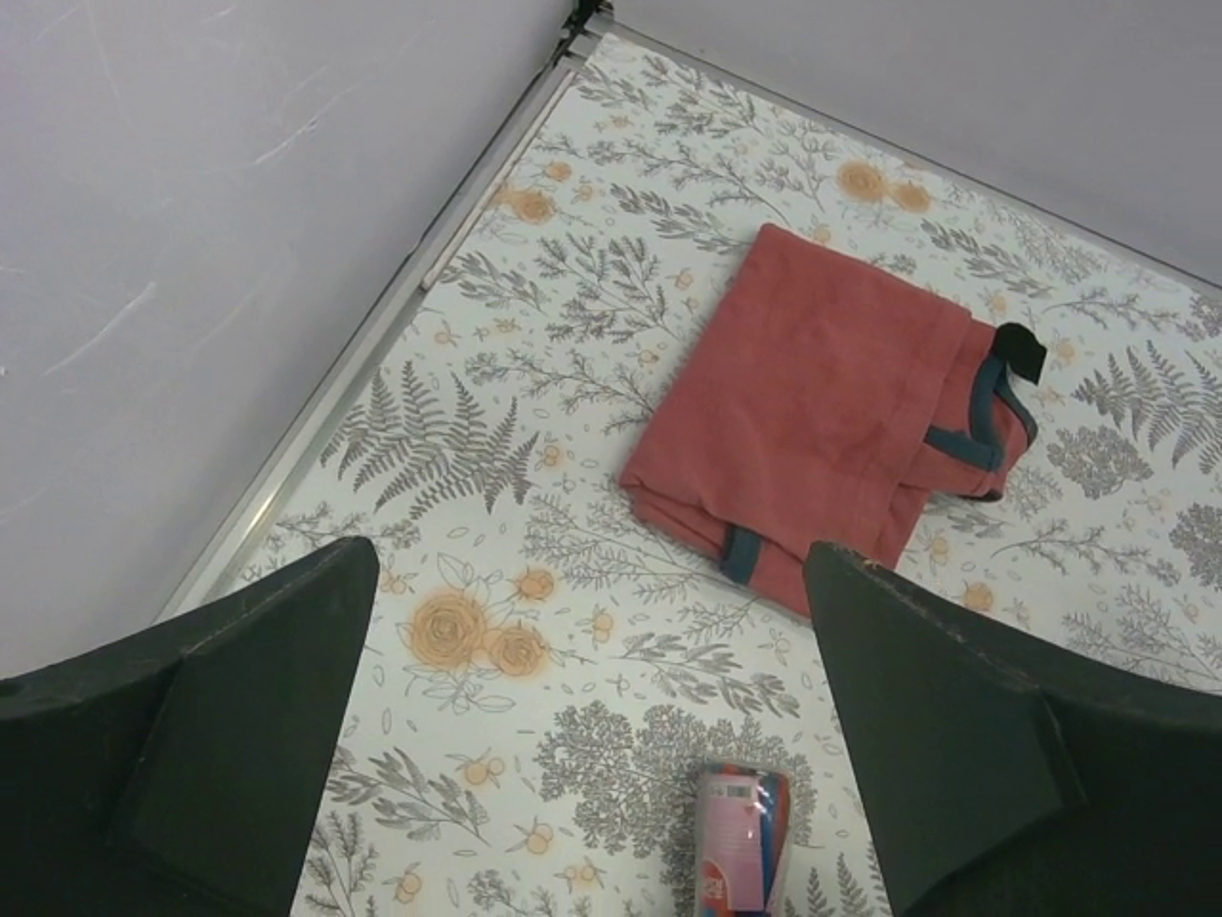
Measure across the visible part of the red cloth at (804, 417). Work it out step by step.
Physical span ≈ 16.7 cm
Edge pixels: (693, 353), (930, 490)
Span in pixels = √((930 − 693)² + (490 − 353)²) = 274 px
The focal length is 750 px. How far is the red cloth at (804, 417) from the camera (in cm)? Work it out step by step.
Depth = focal length × physical span ÷ span in pixels = 750 × 16.7 ÷ 274 = 45.7 cm
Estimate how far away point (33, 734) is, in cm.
6.0
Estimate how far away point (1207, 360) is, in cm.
54.8
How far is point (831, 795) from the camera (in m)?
0.41
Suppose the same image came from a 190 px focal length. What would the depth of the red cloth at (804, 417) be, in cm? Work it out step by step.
Depth = focal length × physical span ÷ span in pixels = 190 × 16.7 ÷ 274 = 11.6 cm
